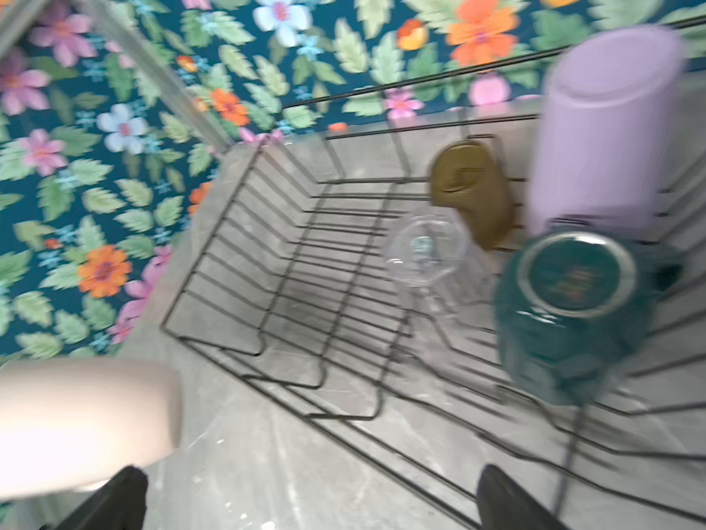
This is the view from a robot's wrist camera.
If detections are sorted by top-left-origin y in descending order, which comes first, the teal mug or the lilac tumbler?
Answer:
The teal mug.
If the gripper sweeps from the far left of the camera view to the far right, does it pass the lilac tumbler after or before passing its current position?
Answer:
After.
